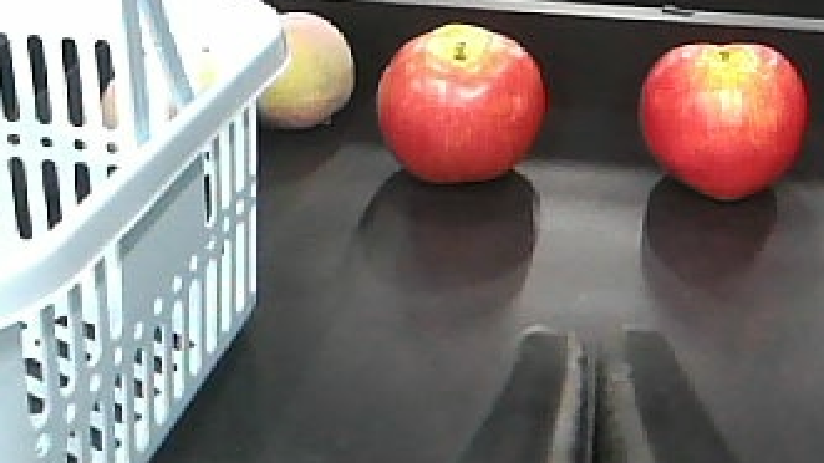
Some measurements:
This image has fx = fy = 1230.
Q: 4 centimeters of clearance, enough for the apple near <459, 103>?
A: no
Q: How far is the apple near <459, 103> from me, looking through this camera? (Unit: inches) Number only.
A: 27.1
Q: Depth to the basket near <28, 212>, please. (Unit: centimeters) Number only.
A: 63.8
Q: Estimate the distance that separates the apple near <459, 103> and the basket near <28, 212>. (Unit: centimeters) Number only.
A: 22.8
